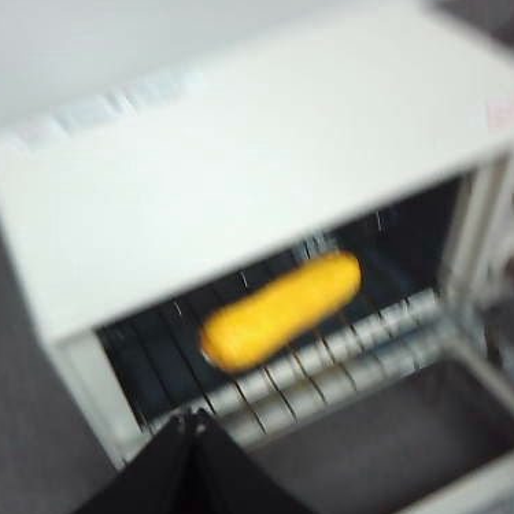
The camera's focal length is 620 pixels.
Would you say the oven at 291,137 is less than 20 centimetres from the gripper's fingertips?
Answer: No.
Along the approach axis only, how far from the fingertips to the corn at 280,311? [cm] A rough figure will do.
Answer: That'd be 28 centimetres.
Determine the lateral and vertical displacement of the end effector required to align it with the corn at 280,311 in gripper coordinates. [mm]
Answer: It's 59 millimetres to the right and 80 millimetres down.
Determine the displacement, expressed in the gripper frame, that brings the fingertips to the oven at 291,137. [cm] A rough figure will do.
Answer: The TCP reaches the oven at 291,137 after a tool-frame translation of 6 centimetres to the right, 3 centimetres up and 30 centimetres forward.
